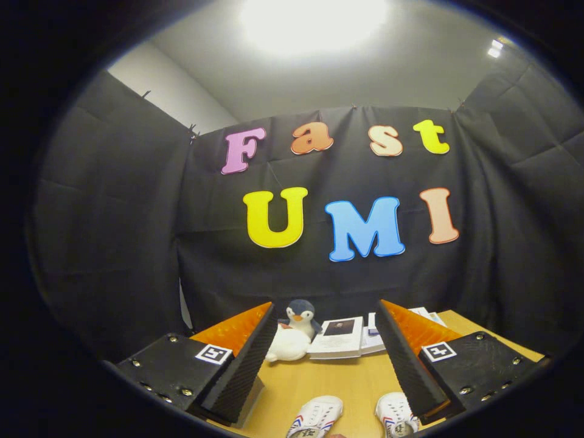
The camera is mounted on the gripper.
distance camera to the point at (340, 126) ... 98.4 cm
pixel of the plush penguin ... (300, 316)
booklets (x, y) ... (340, 337)
